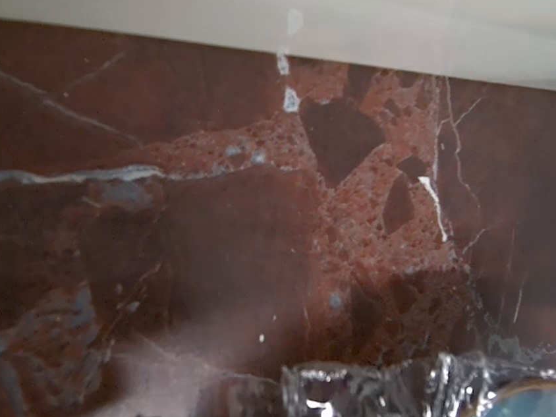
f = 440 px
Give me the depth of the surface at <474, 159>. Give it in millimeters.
169 mm
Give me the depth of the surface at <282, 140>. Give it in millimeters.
120 mm
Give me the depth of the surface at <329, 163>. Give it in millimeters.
130 mm
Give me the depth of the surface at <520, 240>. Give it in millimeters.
195 mm
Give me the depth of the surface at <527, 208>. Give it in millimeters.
195 mm
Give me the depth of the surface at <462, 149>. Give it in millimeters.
165 mm
